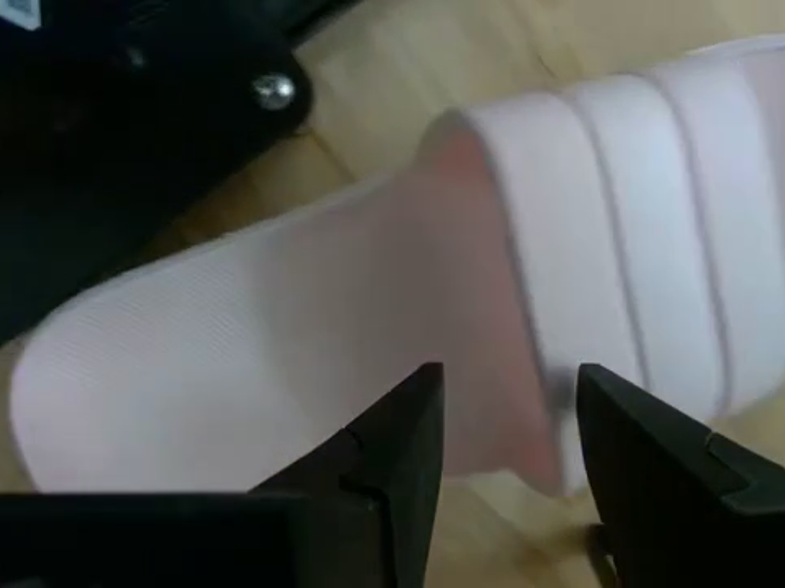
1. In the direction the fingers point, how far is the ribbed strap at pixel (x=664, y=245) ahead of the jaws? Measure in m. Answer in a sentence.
For the fingertips to be even with the ribbed strap at pixel (x=664, y=245), the arm must advance 0.016 m.
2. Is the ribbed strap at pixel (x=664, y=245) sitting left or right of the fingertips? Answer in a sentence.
In the photo, the ribbed strap at pixel (x=664, y=245) is found to the right of the gripper.
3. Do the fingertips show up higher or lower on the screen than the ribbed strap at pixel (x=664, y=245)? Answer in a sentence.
The fingertips are lower in the photo.
